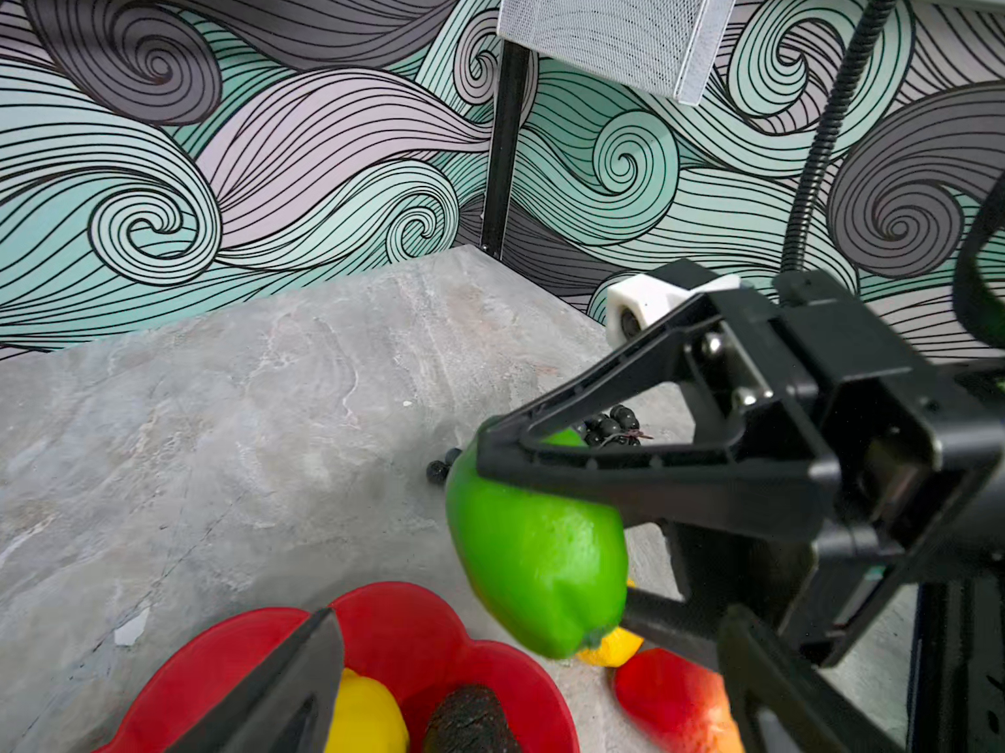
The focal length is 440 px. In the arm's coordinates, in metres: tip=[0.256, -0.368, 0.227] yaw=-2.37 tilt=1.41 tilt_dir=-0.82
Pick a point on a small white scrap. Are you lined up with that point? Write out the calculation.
Small white scrap: pixel (132, 626)
Spot straight below the gripper: below the image
Error right in the image ~ -0.209 m
Error up in the image ~ 0.088 m
Image right, in the arm's axes = (cos(yaw), sin(yaw)) = (cos(-2.37), sin(-2.37)) = (-0.717, -0.697)
Image up, in the arm's axes = (-sin(yaw), cos(yaw)) = (0.697, -0.717)
Move = error right * image right + error up * image up = -0.209 * (-0.717, -0.697) + 0.088 * (0.697, -0.717) = (0.211, 0.083) m
New position = tip + move = (0.256, -0.368) + (0.211, 0.083) = (0.467, -0.285) m
Length of the move = sqrt(0.211**2 + 0.083**2) = 0.227 m
Lined up (within 0.02 m)? 0.227 >= 0.02, so no
